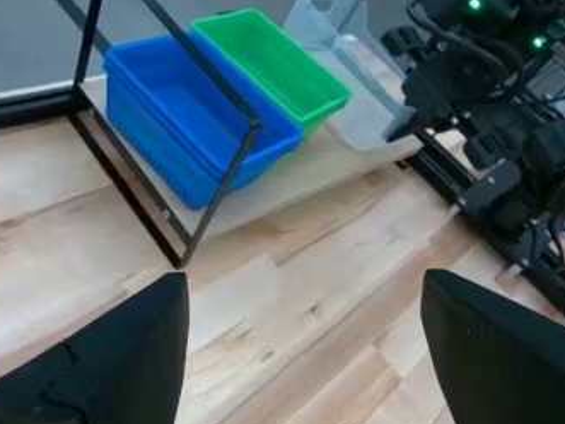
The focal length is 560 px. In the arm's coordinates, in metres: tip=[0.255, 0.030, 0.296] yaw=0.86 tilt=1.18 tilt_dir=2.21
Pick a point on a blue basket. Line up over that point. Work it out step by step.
Blue basket: pixel (168, 118)
Going straight down, the gripper lands: below the picture
Error right in the picture ≈ 0.010 m
Error up in the picture ≈ 0.291 m
Picture right, in the arm's axes = (cos(yaw), sin(yaw)) = (cos(0.86), sin(0.86)) = (0.652, 0.758)
Picture up, in the arm's axes = (-sin(yaw), cos(yaw)) = (-0.758, 0.652)
Move = error right × picture right + error up × picture up = 0.010 × (0.652, 0.758) + 0.291 × (-0.758, 0.652) = (-0.214, 0.197) m
Goal = tip + move = (0.255, 0.030) + (-0.214, 0.197) = (0.041, 0.227) m
Distance to move = √((-0.214)² + 0.197²) = 0.291 m
Lined up already (within 0.02 m)? 0.291 ≥ 0.02, so no
